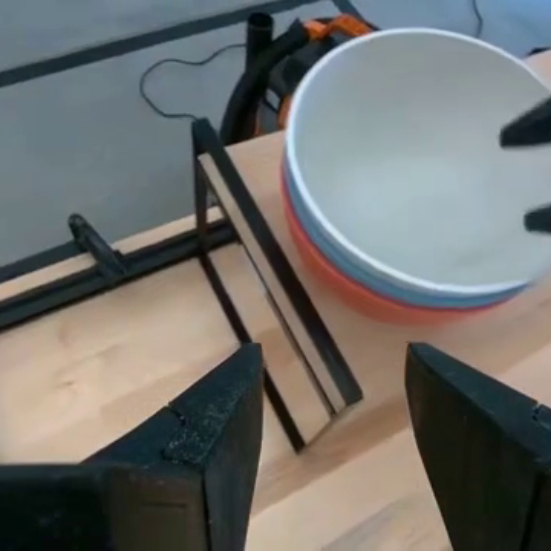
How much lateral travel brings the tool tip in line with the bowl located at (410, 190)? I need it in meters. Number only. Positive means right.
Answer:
0.064
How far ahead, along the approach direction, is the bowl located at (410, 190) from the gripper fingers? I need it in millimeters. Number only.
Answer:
212
